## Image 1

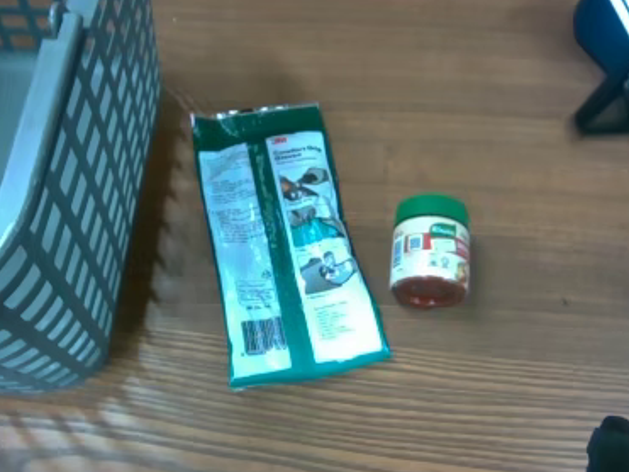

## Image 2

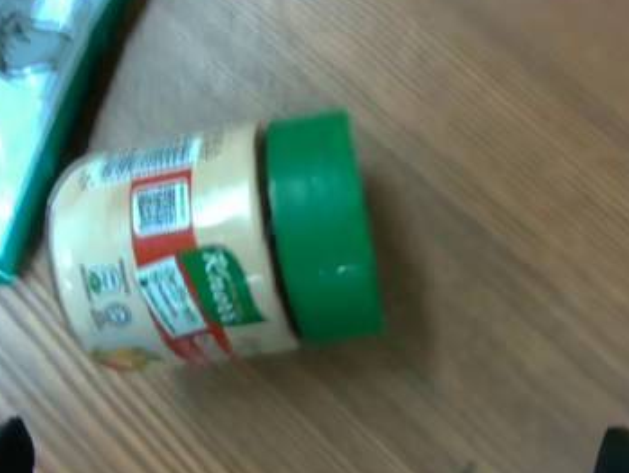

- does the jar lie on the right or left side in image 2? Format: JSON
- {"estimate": "left"}
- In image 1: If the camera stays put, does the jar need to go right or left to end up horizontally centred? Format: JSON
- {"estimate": "left"}
